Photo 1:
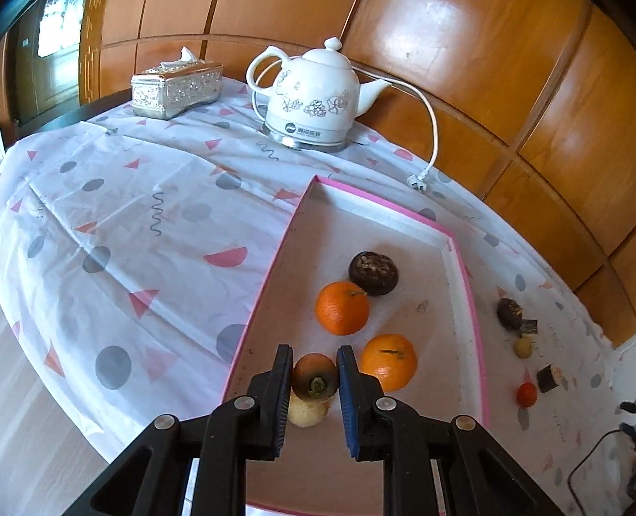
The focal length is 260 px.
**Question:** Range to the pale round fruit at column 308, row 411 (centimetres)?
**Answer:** 13.1

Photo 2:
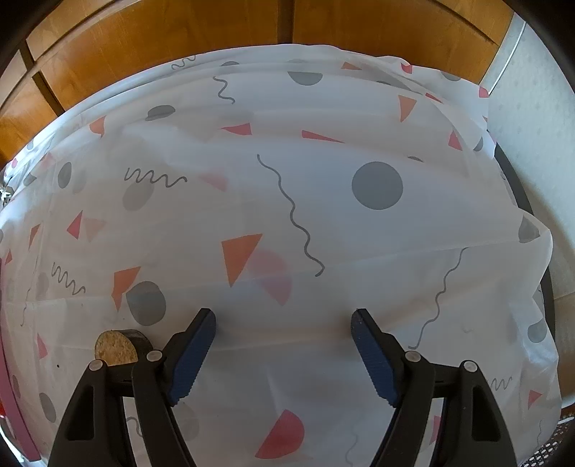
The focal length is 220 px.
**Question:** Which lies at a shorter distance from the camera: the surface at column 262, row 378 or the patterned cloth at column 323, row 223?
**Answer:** surface at column 262, row 378

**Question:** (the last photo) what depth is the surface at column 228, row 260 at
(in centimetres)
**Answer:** 13.1

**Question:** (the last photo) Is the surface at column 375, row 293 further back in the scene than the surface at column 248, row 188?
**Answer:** no

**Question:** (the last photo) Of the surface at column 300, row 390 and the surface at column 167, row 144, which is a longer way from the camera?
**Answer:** surface at column 167, row 144

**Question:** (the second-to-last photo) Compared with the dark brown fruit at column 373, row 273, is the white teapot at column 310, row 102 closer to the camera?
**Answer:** no

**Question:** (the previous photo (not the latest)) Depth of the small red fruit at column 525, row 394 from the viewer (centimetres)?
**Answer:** 19.7

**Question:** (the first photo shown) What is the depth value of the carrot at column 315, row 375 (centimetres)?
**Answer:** 10.0

